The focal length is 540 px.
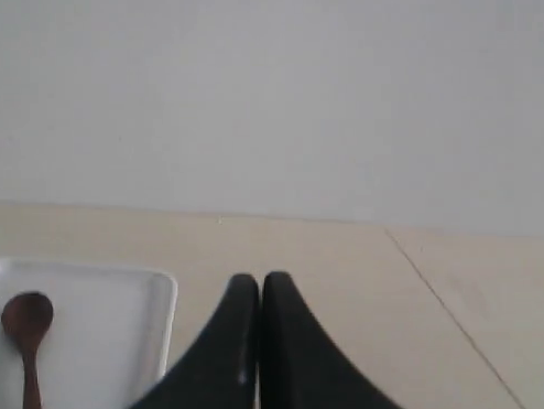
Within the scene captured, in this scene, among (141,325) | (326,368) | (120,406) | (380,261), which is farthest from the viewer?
(380,261)

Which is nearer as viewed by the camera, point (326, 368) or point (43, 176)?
point (326, 368)

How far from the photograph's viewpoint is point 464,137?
72.1cm

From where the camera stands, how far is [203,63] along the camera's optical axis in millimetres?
629

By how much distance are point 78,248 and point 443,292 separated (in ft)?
1.400

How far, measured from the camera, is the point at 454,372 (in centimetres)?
53.6

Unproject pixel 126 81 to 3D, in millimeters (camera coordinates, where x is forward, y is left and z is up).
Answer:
(629, 171, 145)

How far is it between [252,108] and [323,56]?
10.6 centimetres

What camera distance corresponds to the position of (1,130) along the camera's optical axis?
0.634 m

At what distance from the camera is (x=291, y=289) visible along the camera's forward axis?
4.40 inches

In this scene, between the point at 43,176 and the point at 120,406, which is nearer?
the point at 120,406

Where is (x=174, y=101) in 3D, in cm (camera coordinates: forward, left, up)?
(65.0, 11.8, 12.4)

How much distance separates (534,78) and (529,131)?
0.075 metres

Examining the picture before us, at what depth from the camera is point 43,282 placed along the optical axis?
545 millimetres

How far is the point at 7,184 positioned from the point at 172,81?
0.242m

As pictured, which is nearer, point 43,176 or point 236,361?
point 236,361

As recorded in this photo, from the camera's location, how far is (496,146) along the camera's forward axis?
0.734m

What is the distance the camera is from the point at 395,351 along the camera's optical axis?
548 millimetres

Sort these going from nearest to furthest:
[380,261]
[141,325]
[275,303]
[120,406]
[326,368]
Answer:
[326,368] < [275,303] < [120,406] < [141,325] < [380,261]

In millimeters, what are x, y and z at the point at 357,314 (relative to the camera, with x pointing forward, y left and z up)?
(591, -91, -117)

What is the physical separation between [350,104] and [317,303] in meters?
0.252

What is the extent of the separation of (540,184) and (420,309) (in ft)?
0.986

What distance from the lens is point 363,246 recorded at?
0.737 m
